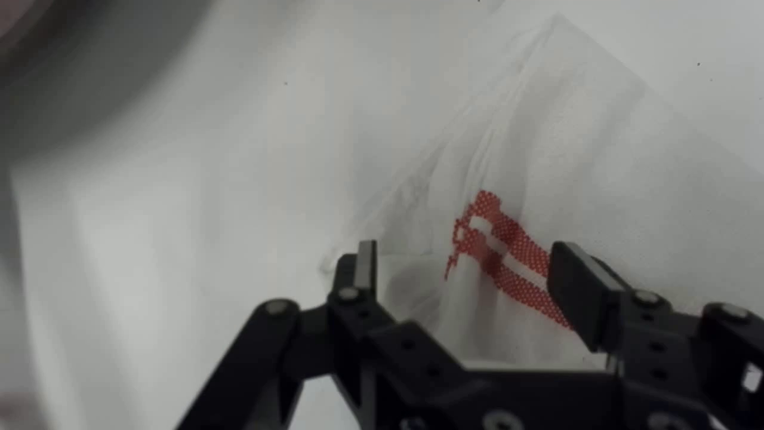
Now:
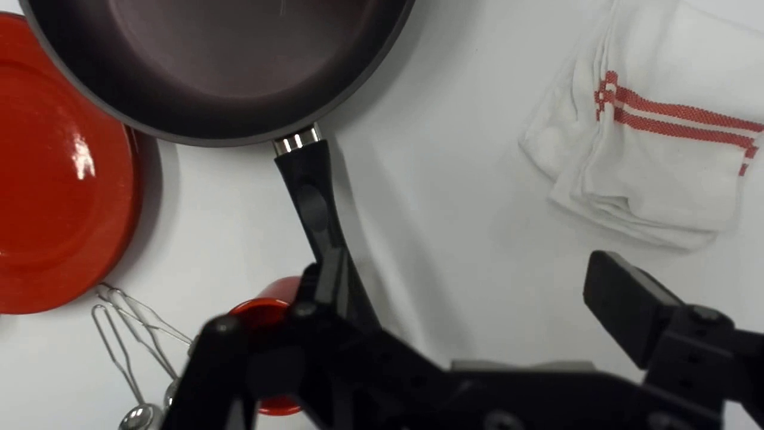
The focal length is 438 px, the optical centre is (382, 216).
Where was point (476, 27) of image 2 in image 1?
[285, 49]
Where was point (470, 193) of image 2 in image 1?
[227, 329]
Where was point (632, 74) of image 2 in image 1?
[534, 203]
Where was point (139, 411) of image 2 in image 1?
out of view
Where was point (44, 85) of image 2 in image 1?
out of view
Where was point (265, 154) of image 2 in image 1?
out of view
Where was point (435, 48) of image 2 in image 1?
[209, 65]
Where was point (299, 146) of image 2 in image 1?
out of view
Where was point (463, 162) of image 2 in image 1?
[225, 275]
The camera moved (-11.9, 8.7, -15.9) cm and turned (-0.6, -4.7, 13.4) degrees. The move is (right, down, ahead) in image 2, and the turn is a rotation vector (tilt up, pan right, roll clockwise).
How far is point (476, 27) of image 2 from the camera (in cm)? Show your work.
Match in image 1: (285, 49)
Lens distortion: small
Without the rotation = (285, 49) rotated by (0.6, 4.7, -13.4) degrees = (286, 69)
Shift in x = 286 - 476 = -190 px
Pixels from centre = 286 - 382 = -96 px
Depth = (focal length × move right - pixels from centre × move ahead) / shift = (438 × (-11.9) - (-96) × (-15.9)) / (-190) = (-5212.2 - 1526.4) / (-190) = -6738.6 / (-190) = 35.5 cm
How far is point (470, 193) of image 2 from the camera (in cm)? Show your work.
Match in image 1: (227, 329)
Lens distortion: small
Without the rotation = (227, 329) rotated by (0.6, 4.7, -13.4) degrees = (295, 350)
Shift in x = 295 - 470 = -175 px
Pixels from centre = 295 - 382 = -87 px
Depth = (focal length × move right - pixels from centre × move ahead) / shift = (438 × (-11.9) - (-87) × (-15.9)) / (-175) = (-5212.2 - 1383.3) / (-175) = -6595.5 / (-175) = 37.7 cm
